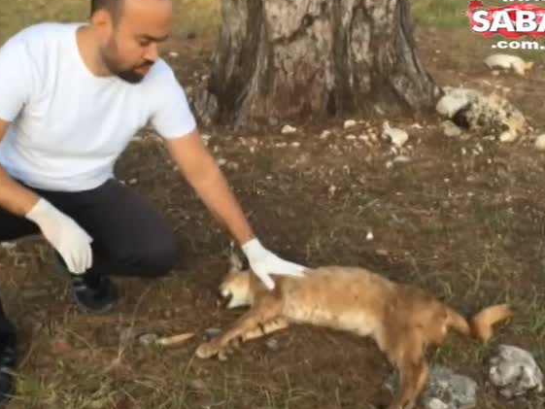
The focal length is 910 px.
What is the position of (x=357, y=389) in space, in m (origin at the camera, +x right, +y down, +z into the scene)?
(0.24, 0.53, 2.60)

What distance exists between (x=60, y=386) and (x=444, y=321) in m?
1.13

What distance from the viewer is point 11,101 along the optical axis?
2.48 metres

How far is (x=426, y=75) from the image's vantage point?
4.32m

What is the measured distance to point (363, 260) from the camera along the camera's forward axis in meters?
3.22

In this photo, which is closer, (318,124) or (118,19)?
(118,19)

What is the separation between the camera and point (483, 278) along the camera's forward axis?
3111 millimetres

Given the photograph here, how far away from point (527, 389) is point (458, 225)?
95 cm

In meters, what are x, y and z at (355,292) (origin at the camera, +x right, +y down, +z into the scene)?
(0.25, 0.26, 2.71)

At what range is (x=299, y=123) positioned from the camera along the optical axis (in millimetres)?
4128

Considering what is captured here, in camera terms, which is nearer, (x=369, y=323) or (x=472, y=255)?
(x=369, y=323)

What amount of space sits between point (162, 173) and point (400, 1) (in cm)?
135

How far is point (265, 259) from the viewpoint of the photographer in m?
2.82

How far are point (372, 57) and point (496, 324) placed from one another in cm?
168

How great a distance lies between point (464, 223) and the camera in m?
3.45

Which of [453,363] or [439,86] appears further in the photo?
[439,86]

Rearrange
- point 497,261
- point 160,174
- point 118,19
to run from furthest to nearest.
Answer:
point 160,174
point 497,261
point 118,19

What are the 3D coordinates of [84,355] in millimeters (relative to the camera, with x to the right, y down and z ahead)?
(-564, 451, 2713)

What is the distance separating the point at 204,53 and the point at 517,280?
8.92 feet

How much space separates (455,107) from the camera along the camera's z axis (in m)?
4.15

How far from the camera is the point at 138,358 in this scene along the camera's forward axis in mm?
2704

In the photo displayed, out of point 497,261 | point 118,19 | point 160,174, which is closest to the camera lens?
point 118,19

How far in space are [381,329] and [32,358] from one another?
3.42ft
